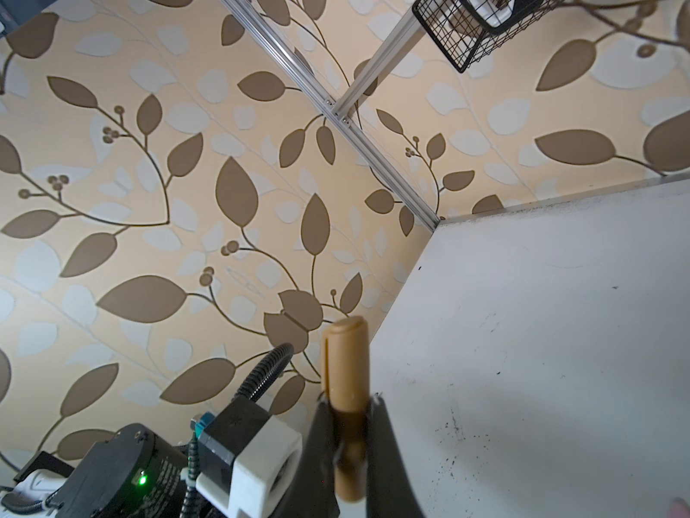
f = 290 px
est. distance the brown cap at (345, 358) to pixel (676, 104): 57cm.
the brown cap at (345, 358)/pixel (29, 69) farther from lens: Pixel (29, 69).
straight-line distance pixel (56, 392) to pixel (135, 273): 24cm.
